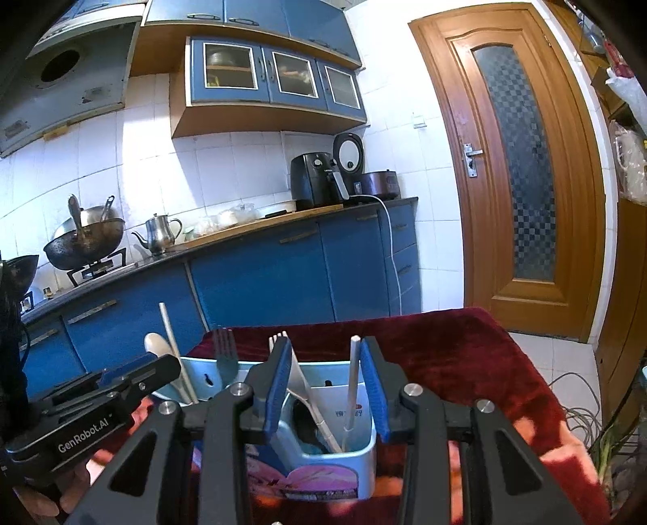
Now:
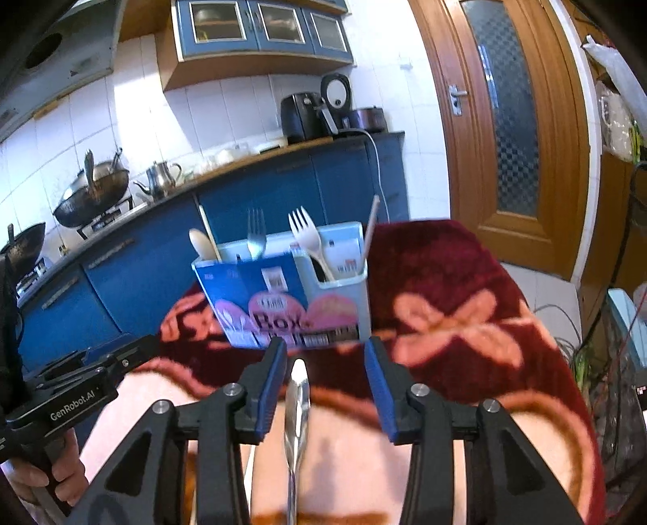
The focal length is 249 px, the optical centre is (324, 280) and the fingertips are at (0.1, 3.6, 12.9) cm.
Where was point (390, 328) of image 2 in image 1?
[400, 477]
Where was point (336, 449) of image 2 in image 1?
out of view
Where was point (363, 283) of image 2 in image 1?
[367, 454]
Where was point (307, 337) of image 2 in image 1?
[288, 493]
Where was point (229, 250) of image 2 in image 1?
[195, 366]
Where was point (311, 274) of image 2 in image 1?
[293, 446]
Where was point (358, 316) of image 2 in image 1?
[359, 482]
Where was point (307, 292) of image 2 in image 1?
[286, 463]
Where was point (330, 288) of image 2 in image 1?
[320, 459]
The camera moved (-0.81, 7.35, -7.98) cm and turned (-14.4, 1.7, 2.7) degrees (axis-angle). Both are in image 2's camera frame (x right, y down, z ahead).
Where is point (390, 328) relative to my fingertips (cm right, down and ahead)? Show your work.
In image 1: (400, 477)
Lens distortion: too large to triangulate
Depth ≈ 29.4 cm
Right of the camera ≈ 8.2 cm
Down from the camera ≈ 6.0 cm
From the fingertips = (right, down, depth) - fingertips = (8.2, 6.0, 29.4) - (0.1, 3.6, 12.9) = (8.1, 2.4, 16.5) cm
Between the fingers? no
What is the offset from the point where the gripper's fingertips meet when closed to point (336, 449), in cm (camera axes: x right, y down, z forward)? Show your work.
In image 1: out of view, so can't triangulate
Depth ≈ 16.5 cm
Right of the camera ≈ 1.0 cm
Down from the camera ≈ 13.5 cm
From the fingertips = (right, down, depth) - fingertips = (1.0, 13.5, 16.5) - (0.1, 3.6, 12.9) = (0.9, 9.9, 3.6) cm
Between the fingers? no
